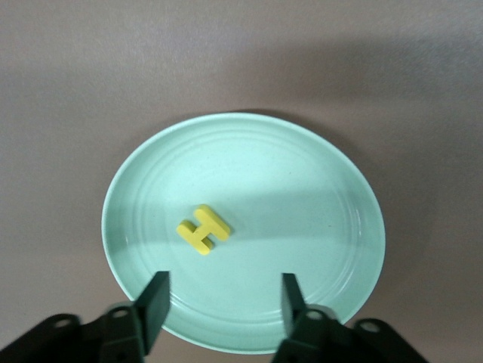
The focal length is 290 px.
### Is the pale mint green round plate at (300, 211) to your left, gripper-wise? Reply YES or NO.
NO

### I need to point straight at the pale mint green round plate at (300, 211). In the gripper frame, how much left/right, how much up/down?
right by 2.0 in and up by 1.5 in

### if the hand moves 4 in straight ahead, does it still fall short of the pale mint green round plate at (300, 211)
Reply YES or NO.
NO

